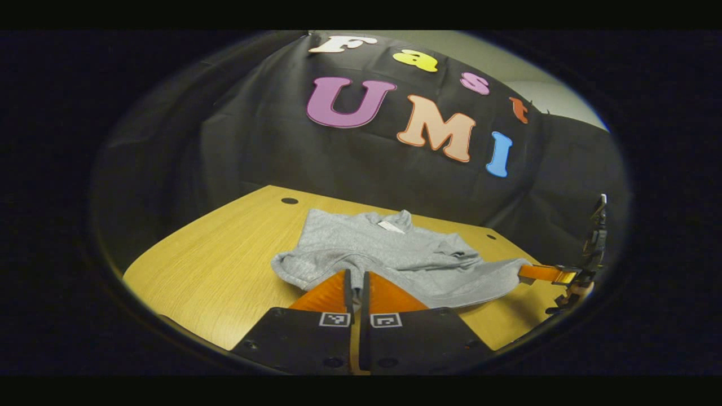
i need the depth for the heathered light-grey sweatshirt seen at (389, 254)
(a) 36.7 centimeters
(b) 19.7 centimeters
a
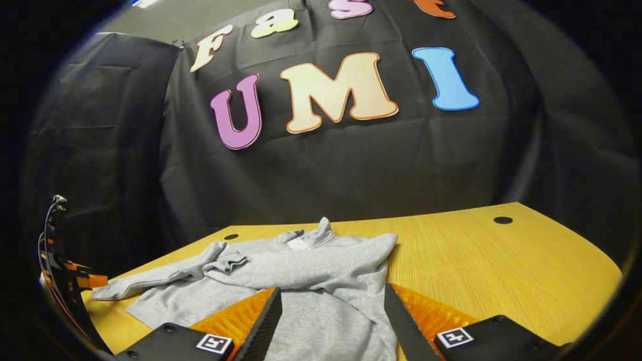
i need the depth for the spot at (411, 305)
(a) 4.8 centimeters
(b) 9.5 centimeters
b
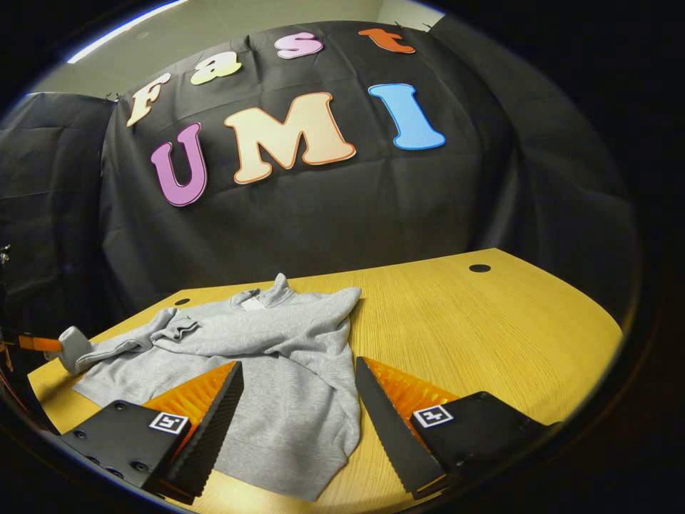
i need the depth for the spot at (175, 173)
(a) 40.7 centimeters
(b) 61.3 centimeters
b
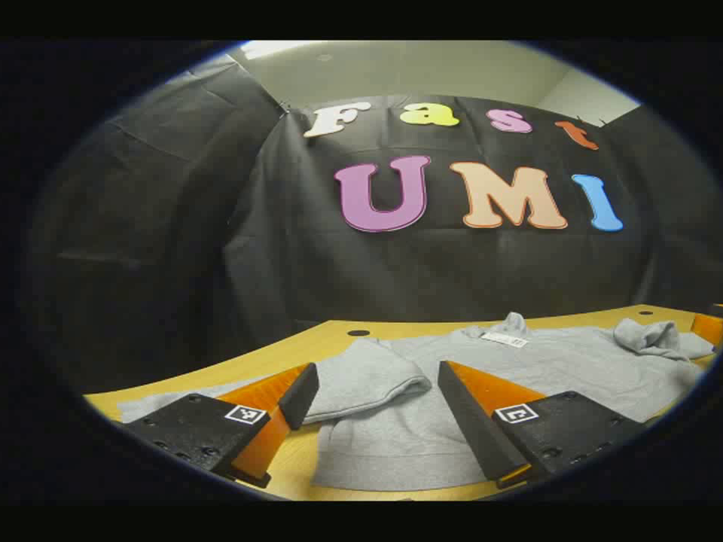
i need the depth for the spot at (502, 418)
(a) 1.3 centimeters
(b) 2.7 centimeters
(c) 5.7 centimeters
c
